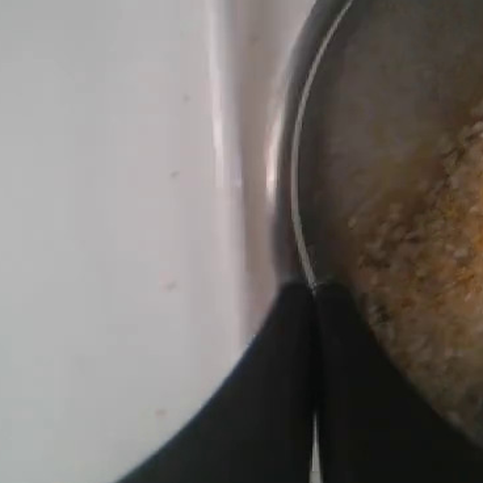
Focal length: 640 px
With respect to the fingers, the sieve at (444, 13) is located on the right.
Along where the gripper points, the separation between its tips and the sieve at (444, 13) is 127 millimetres.
